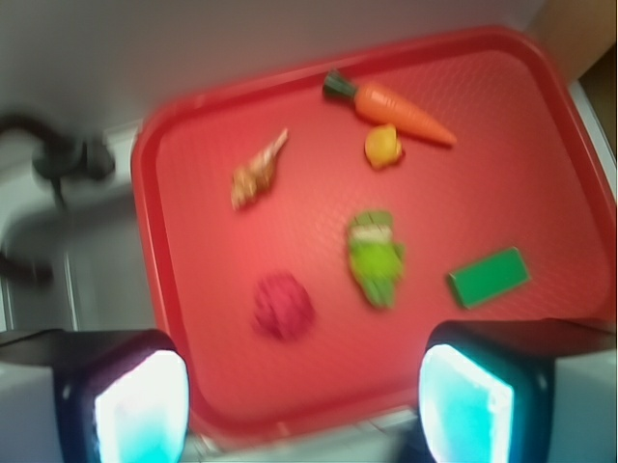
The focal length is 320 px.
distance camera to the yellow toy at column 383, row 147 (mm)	274
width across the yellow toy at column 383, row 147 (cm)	3
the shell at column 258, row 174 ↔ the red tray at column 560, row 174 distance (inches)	11
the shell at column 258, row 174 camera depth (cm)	28
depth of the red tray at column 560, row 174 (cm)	28
